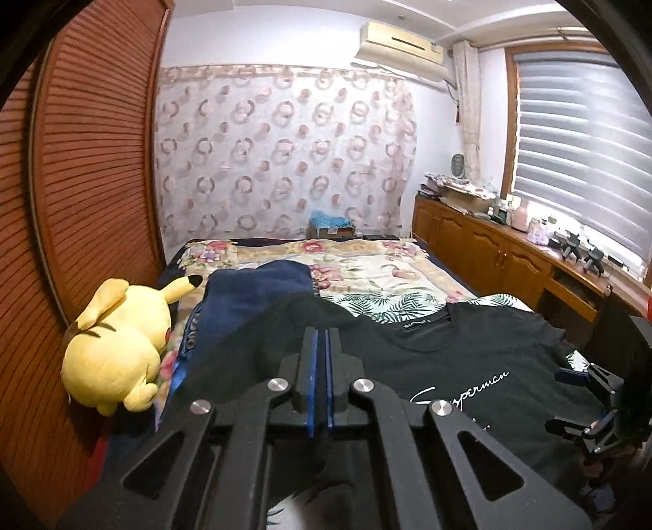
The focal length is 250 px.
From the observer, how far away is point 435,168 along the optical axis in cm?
218.7

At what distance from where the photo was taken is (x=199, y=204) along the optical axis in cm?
181.4

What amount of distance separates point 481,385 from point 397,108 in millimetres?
2262

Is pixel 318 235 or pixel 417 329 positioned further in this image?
pixel 318 235

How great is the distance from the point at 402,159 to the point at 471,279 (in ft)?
3.949

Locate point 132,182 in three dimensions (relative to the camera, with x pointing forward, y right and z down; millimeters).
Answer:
(729, -752, -346)

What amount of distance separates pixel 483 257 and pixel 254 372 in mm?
1799

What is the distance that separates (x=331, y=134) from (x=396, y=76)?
0.864m

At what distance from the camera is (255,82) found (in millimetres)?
1501

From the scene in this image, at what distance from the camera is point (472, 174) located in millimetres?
1853

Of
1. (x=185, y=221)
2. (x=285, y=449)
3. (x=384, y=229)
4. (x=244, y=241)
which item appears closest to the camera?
(x=285, y=449)

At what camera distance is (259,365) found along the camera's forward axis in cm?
21.5

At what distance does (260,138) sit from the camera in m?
1.726

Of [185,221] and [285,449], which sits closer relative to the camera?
[285,449]

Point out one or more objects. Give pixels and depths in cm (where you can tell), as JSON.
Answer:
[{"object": "dark blue garment", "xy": [248, 294], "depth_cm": 31.7}, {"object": "wooden cabinet", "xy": [509, 253], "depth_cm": 130.0}, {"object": "louvred wardrobe doors", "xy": [82, 183]}, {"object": "yellow plush toy", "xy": [118, 342], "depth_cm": 37.9}, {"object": "floral bedspread", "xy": [366, 265], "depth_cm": 130.0}]

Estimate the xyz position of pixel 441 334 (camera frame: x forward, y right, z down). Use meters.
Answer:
(0.395, 0.207, 0.111)

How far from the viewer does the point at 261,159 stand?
180.6 centimetres

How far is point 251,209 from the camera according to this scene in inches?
77.08
